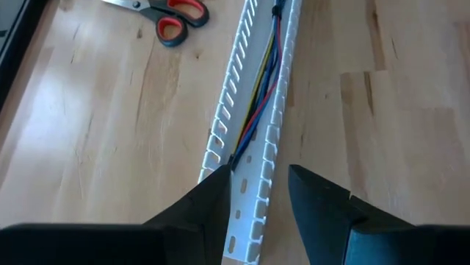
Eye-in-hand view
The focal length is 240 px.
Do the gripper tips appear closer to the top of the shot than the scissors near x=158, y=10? No
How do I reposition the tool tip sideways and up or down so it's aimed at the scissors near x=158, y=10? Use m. Left by 0.116 m, then up by 0.104 m
